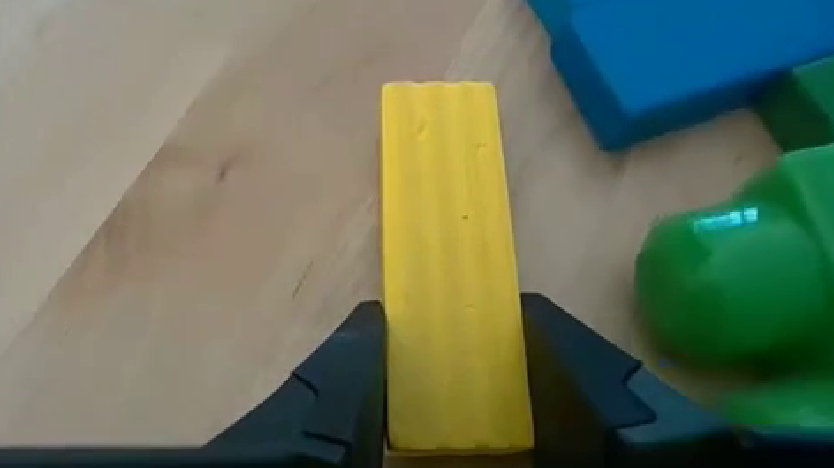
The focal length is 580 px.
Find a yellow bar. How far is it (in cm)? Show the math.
Position in the image: (456, 260)
Edge pixels: (382, 270), (515, 265)
Size in pixels = √((515 - 382)² + (270 - 265)²) = 133 px
Actual size ≈ 2.3 cm
Distance = focal length × actual size / size in pixels = 580 × 2.3 / 133 = 10.0 cm
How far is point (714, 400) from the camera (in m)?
0.11
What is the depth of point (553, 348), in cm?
8.2
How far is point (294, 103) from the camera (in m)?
0.13
